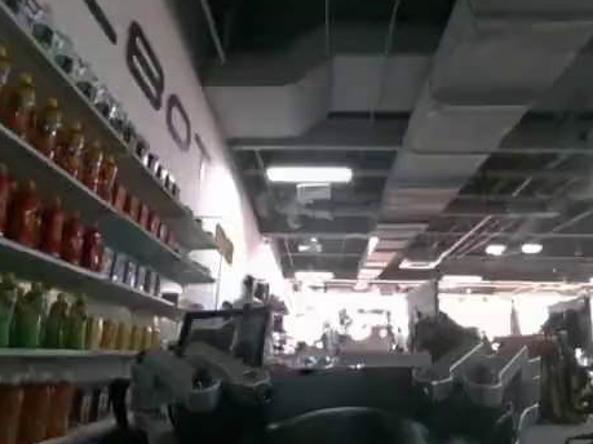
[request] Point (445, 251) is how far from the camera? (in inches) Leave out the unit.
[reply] 80.3
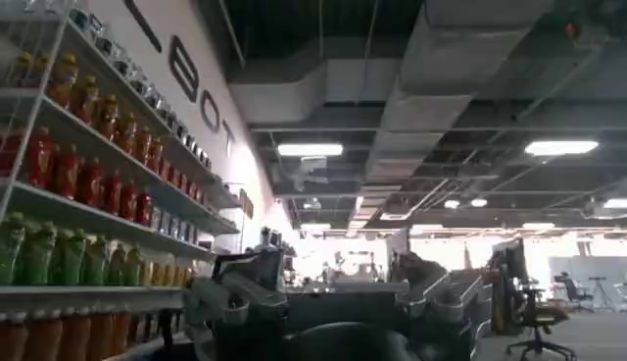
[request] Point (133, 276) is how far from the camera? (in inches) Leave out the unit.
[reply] 21.4
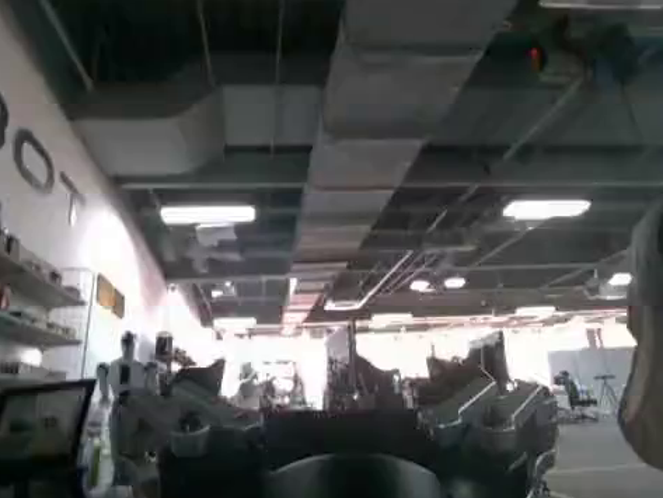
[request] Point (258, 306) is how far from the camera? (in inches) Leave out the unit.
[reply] 80.0
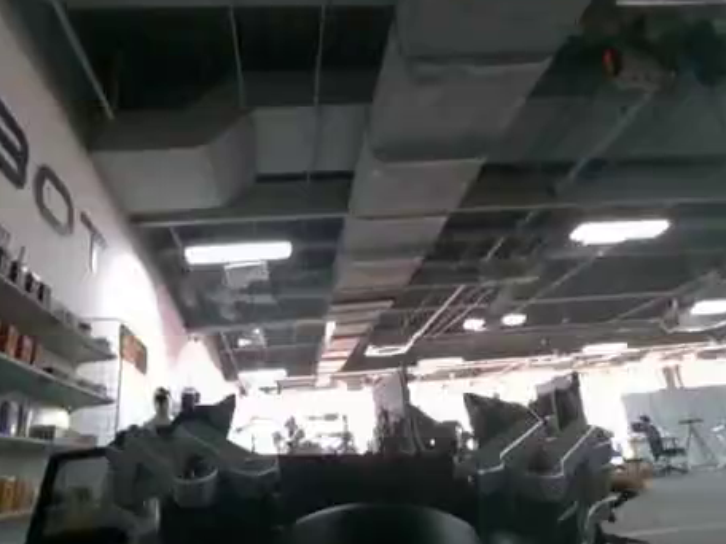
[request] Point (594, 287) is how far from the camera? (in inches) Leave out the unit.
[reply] 81.1
